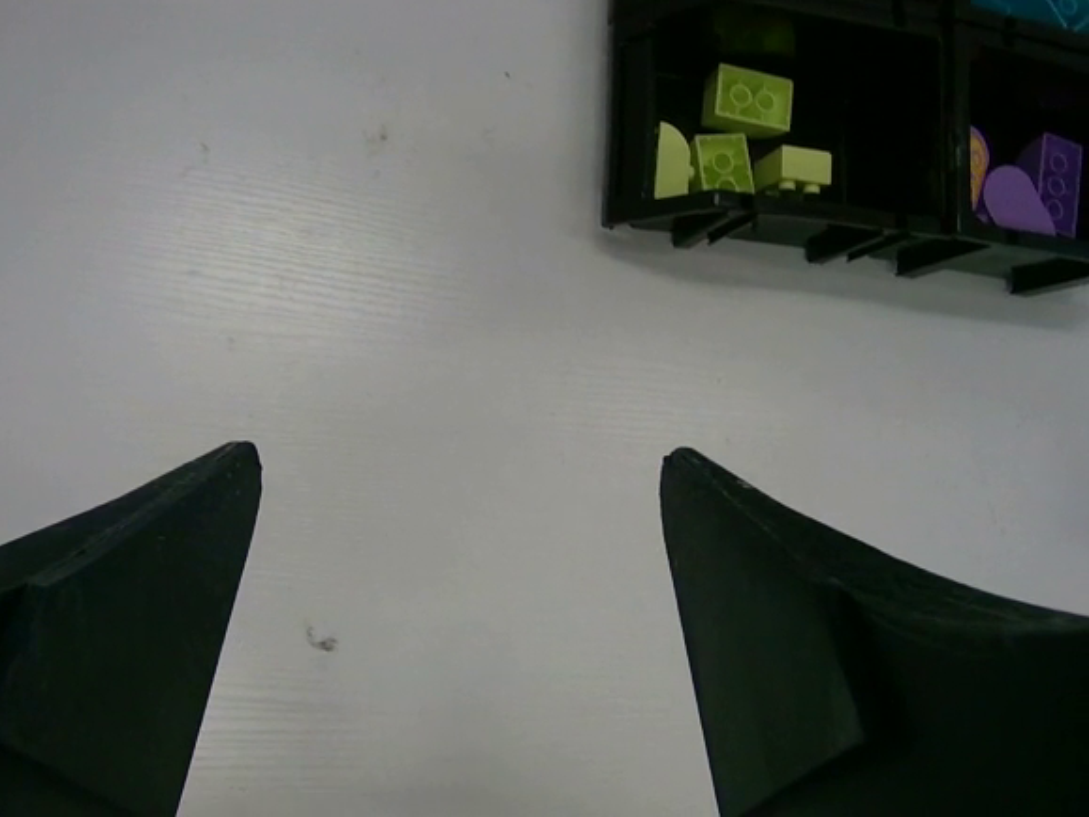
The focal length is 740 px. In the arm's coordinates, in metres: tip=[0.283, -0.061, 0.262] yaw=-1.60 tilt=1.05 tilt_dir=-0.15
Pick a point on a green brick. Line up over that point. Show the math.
Green brick: at (749, 102)
Spot straight below the gripper: (374, 479)
Error right in the picture ≈ 0.210 m
Error up in the picture ≈ 0.219 m
Picture right, in the arm's axes = (cos(yaw), sin(yaw)) = (cos(-1.60), sin(-1.60)) = (-0.029, -1.000)
Picture up, in the arm's axes = (-sin(yaw), cos(yaw)) = (1.000, -0.029)
Move = error right × picture right + error up × picture up = 0.210 × (-0.029, -1.000) + 0.219 × (1.000, -0.029) = (0.213, -0.216) m
Target = tip + move = (0.283, -0.061) + (0.213, -0.216) = (0.496, -0.277) m
Length of the move = √(0.213² + (-0.216)²) = 0.303 m
Lined up before moving (within 0.02 m)? 0.303 ≥ 0.02, so no
